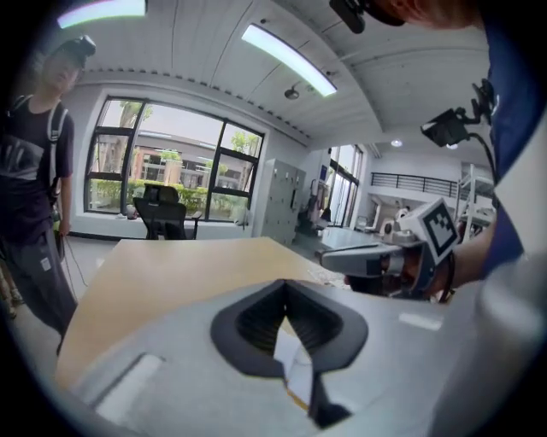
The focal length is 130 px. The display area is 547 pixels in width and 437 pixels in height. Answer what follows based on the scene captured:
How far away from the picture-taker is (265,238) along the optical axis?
40.17 inches

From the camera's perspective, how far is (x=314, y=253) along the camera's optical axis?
8.540 feet

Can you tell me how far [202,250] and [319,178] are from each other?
3.735 metres

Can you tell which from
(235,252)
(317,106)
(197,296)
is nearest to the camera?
(197,296)

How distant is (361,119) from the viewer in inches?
69.12

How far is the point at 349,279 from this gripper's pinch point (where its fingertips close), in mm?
118

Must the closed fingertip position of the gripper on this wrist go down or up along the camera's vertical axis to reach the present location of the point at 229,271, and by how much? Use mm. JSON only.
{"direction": "down", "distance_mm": 179}

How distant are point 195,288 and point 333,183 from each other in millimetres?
5057

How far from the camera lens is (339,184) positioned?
4865 millimetres

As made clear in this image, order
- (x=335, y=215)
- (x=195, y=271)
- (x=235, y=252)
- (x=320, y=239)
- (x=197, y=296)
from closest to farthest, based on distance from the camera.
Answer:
(x=197, y=296)
(x=195, y=271)
(x=235, y=252)
(x=320, y=239)
(x=335, y=215)

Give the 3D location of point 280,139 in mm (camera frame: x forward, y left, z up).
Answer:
(2690, -37, 1768)

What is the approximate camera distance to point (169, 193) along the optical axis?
0.872 metres

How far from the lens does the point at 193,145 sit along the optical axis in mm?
2030

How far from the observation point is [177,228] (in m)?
1.048

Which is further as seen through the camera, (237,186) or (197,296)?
(237,186)

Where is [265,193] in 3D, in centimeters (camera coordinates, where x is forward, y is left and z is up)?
(242.1, 26.2, 44.3)

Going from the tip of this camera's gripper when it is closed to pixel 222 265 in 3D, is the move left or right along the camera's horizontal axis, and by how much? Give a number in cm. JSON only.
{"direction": "left", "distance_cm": 26.0}

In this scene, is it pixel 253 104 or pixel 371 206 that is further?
pixel 371 206

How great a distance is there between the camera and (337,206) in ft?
16.686

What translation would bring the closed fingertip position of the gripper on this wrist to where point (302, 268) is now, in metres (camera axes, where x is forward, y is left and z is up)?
(0.532, -0.117, -0.221)

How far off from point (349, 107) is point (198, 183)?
3071mm

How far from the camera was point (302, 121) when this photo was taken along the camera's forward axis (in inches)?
93.34

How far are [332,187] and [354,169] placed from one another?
1.775 m

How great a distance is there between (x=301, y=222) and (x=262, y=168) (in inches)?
70.26

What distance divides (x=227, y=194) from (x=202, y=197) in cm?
53.3

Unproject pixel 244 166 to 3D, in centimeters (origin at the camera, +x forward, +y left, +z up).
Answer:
(269.0, 77.7, 110.2)

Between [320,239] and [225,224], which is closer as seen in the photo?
[225,224]
